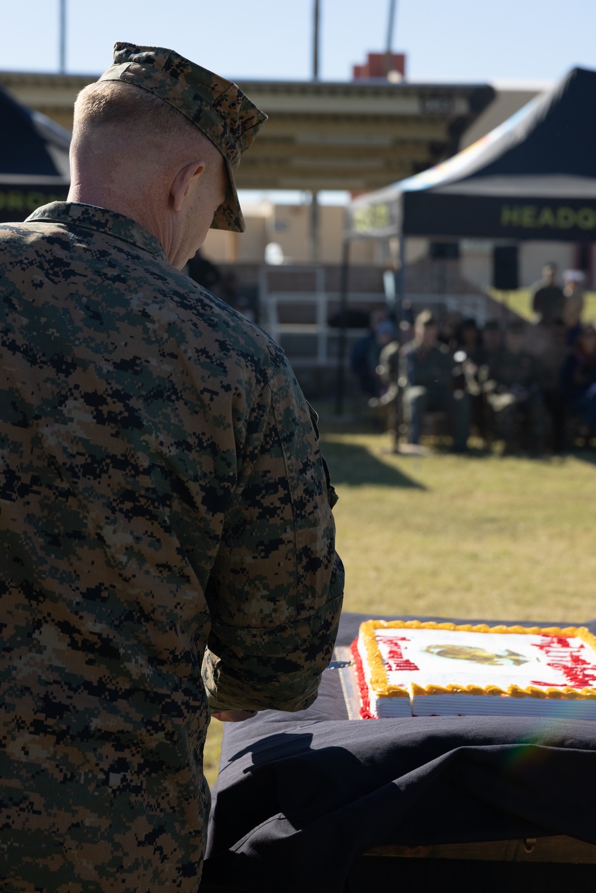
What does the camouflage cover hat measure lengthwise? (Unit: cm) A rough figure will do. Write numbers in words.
Thirty-one centimetres.
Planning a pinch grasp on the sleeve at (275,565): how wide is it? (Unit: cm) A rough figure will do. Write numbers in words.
Eighteen centimetres.
